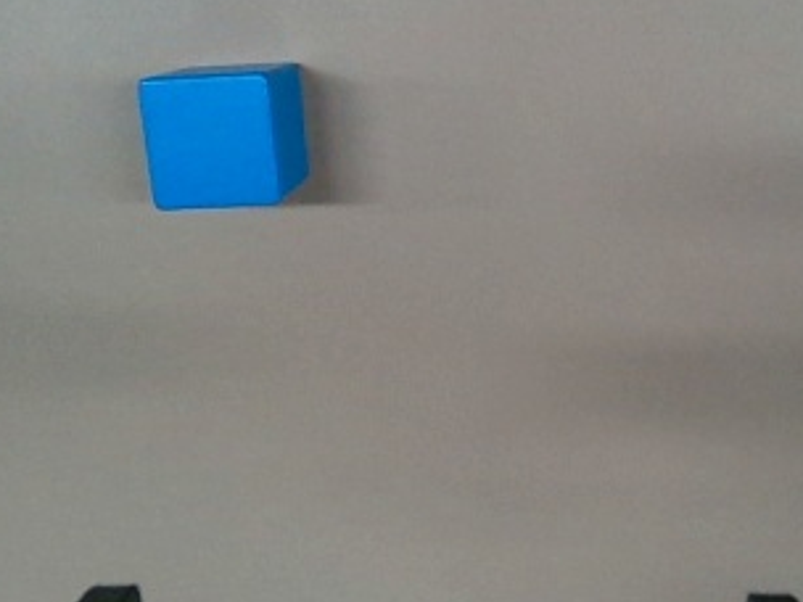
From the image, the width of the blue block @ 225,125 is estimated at 5.9 cm.
